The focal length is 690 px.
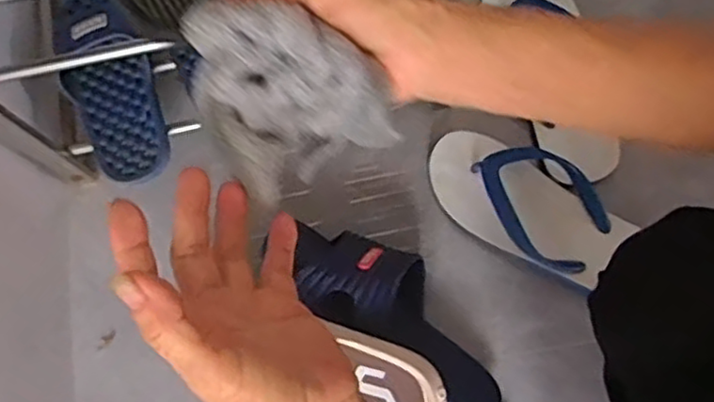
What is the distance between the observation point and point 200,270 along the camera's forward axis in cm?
35.7

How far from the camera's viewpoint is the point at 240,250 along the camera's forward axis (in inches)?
14.57

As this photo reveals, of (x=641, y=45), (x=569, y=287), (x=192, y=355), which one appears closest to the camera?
(x=192, y=355)

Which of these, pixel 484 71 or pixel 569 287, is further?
pixel 569 287

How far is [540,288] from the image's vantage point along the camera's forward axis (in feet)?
2.169

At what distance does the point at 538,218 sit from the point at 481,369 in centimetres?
15.7

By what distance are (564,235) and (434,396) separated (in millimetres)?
232

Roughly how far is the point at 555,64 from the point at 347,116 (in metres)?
0.107

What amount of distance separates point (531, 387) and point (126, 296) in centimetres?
46.6

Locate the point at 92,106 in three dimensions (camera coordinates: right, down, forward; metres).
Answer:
(-0.258, -0.092, 0.700)

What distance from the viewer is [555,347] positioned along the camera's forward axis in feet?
2.133

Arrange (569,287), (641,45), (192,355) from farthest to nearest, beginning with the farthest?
(569,287), (641,45), (192,355)

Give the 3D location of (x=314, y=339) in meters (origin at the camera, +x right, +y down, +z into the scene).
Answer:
(-0.021, 0.069, 0.346)

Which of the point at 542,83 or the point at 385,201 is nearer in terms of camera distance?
the point at 542,83

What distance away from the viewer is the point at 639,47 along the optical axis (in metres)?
0.331

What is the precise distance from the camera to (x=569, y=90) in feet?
1.142

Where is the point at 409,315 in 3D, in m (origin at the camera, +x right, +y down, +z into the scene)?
(0.049, 0.107, 0.638)

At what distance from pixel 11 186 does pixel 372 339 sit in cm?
36.8

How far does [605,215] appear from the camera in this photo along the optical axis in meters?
0.666

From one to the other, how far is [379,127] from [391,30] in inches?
1.84

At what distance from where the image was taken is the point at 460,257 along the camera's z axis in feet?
2.235

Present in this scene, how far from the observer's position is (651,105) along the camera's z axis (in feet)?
1.127
